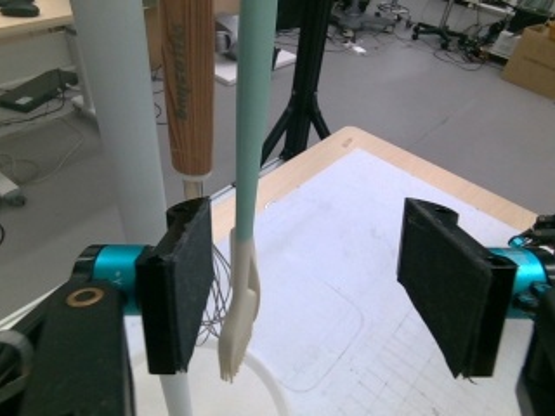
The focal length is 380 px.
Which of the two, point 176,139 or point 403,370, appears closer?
point 176,139

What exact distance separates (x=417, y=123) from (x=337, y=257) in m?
1.926

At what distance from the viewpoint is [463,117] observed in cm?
235.9

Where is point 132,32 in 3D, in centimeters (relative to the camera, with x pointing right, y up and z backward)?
(-4.1, 5.0, -10.5)

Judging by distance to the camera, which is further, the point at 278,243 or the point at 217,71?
the point at 217,71

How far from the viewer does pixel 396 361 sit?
44.3 centimetres

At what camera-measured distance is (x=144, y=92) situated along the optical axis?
11.9cm

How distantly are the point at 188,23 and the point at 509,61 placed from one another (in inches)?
133.02

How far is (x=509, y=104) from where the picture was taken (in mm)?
2574

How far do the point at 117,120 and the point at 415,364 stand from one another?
0.441m

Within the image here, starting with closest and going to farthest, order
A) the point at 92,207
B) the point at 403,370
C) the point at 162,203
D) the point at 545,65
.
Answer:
the point at 162,203 → the point at 403,370 → the point at 92,207 → the point at 545,65

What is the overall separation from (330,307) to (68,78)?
2238 mm

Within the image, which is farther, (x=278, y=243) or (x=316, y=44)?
(x=316, y=44)

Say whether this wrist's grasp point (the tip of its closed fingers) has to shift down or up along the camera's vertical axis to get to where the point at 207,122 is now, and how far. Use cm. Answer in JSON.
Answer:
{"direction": "up", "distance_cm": 4.5}

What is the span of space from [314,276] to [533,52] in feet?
9.944

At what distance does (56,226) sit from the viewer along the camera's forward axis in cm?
136.1

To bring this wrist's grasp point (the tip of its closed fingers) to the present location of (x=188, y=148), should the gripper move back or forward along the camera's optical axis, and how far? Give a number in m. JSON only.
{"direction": "forward", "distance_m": 0.058}

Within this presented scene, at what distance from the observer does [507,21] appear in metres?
3.127

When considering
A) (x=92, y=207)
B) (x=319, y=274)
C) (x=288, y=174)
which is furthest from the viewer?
(x=92, y=207)

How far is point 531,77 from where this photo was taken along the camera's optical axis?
2747 mm

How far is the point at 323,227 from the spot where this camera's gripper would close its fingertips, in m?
0.486

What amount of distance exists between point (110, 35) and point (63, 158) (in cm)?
180.6

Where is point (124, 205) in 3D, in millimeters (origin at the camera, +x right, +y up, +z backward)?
(-59, 1, -143)

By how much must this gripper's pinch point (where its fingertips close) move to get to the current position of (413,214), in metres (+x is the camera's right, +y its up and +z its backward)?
(0.028, 0.006, 0.015)

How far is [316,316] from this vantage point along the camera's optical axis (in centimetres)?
47.6

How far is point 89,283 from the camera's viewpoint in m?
0.072

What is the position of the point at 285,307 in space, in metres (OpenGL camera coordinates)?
(0.010, -0.127, -0.480)
